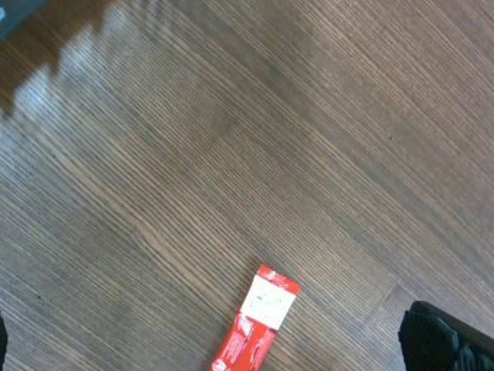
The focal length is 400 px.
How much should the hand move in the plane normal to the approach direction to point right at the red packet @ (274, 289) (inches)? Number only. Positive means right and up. [+1.7, -4.0]
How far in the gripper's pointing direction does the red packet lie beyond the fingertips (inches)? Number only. 5.1
